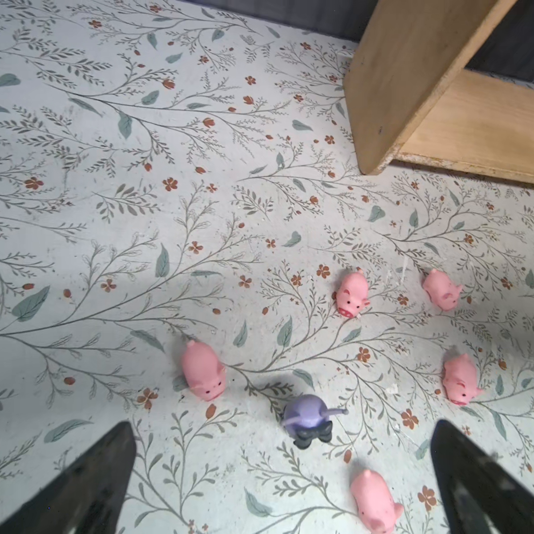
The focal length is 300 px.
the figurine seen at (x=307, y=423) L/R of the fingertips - right
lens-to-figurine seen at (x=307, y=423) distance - 23.3cm
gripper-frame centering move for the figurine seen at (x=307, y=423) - right 2.1cm, down 11.8cm
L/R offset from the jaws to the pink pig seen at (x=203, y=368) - left 6.4cm
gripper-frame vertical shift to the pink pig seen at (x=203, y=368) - down 9.6cm
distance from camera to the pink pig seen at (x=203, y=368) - 25.1cm
